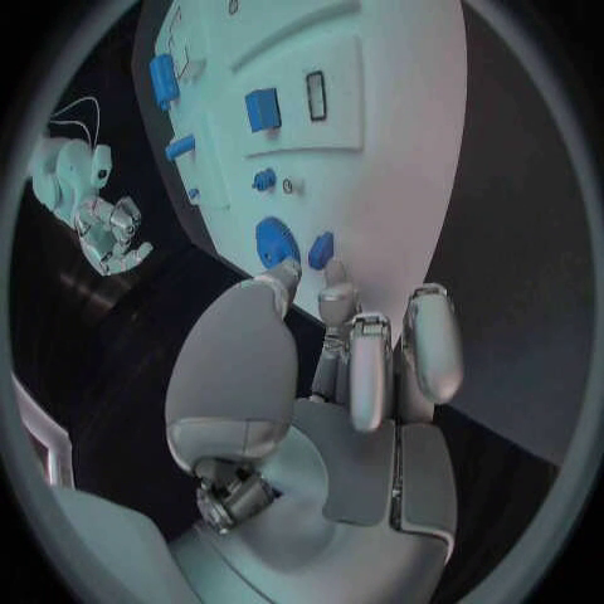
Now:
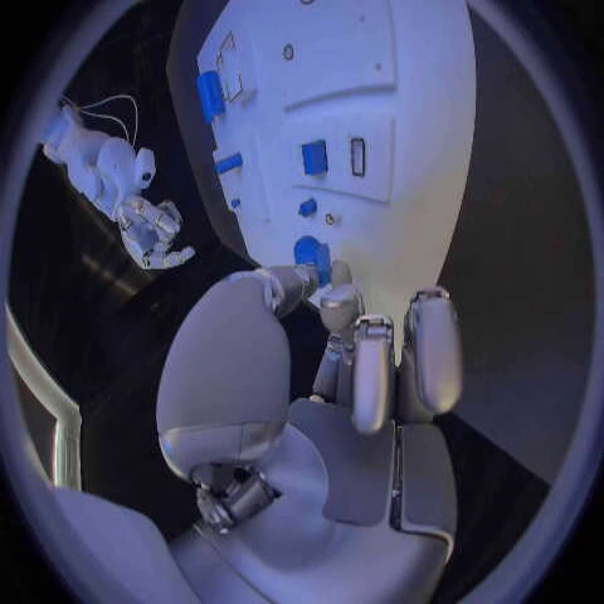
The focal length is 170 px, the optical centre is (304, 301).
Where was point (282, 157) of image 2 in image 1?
[233, 126]
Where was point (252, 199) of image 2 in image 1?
[209, 184]
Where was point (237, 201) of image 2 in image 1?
[195, 191]
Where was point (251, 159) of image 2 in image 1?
[204, 137]
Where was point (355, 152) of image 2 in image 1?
[313, 91]
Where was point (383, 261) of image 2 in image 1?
[360, 232]
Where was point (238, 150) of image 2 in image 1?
[191, 131]
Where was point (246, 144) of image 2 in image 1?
[198, 122]
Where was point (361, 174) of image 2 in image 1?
[322, 117]
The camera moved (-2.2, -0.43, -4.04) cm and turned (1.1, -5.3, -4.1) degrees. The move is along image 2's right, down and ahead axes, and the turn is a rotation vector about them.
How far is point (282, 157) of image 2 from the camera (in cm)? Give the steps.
Same point in image 1: (233, 126)
Lens distortion: too large to triangulate
Estimated depth ≈ 17.3 cm
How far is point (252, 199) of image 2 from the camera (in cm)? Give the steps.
Same point in image 1: (209, 184)
Lens distortion: too large to triangulate
Estimated depth ≈ 25.6 cm
